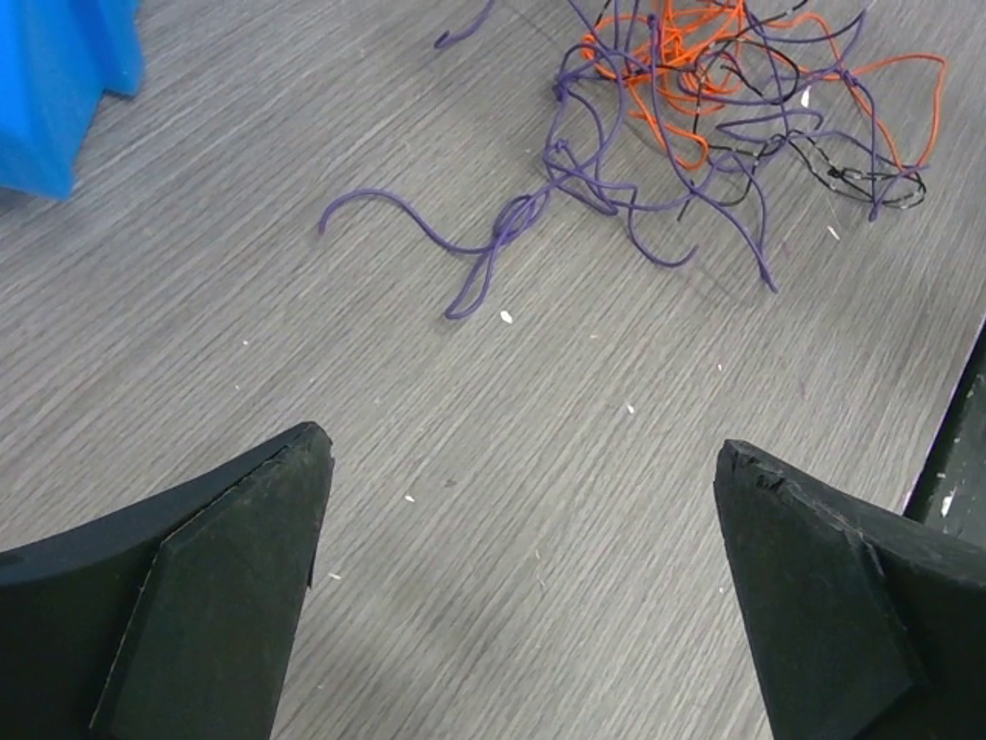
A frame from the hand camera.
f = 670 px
The axial distance from the jaws to the blue bin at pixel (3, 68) is 8.3 cm.
The side-to-side move that centers the gripper on the blue bin is 13.0 cm to the left.
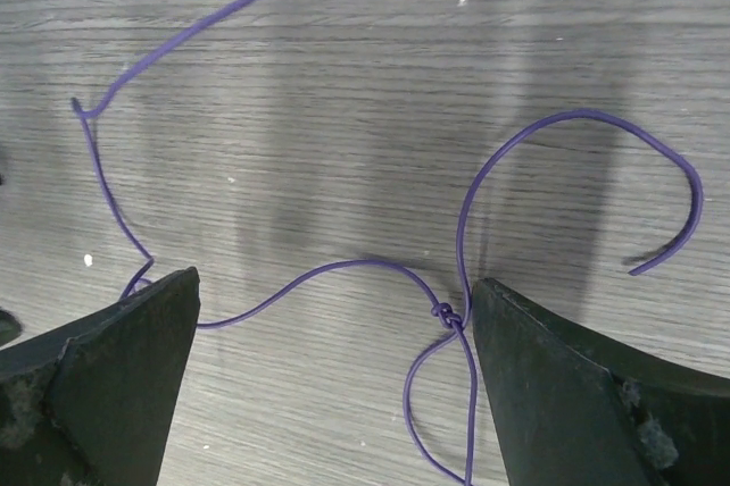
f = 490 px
The side-to-side move that centers the gripper on the small knot at pixel (450, 319) is 3.8 cm to the right.
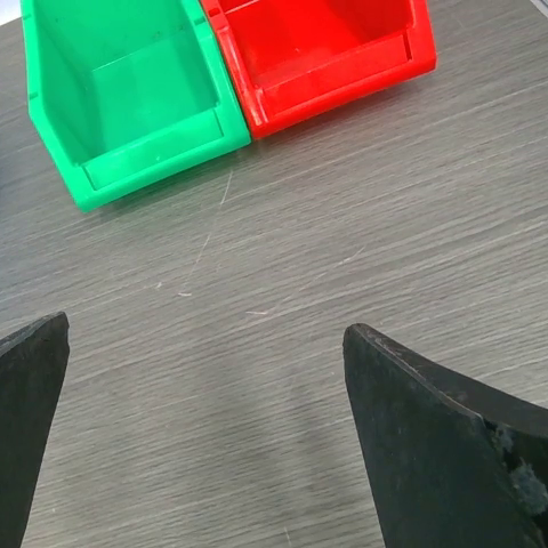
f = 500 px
The side-to-side move that centers the gripper on the red bin at pixel (312, 40) is 7.8 cm to the right.
